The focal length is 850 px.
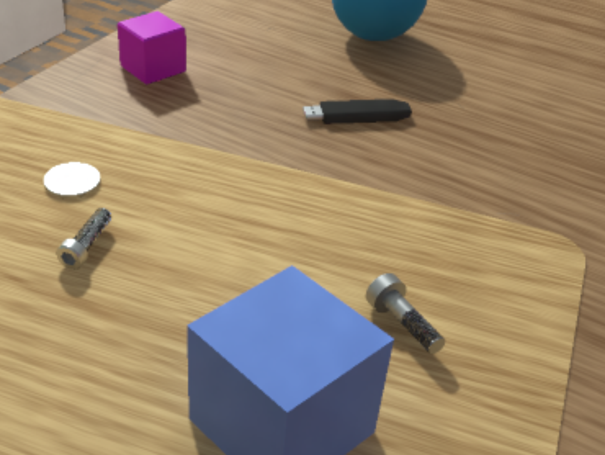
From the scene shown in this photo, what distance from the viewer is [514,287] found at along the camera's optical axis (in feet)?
0.89

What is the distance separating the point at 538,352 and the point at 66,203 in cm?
15.9

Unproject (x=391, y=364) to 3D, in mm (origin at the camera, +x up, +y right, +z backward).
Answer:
(-38, 25, -240)

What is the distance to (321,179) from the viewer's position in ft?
1.01

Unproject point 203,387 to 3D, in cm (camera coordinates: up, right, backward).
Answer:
(-3.9, -2.4, -20.4)

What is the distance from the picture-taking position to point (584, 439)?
8.86 inches

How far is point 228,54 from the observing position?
1.254 feet

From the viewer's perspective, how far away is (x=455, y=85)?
37.2 cm

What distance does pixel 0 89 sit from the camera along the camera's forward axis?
177.3cm

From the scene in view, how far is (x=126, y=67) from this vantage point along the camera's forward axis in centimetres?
36.3

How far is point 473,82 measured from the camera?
375 millimetres
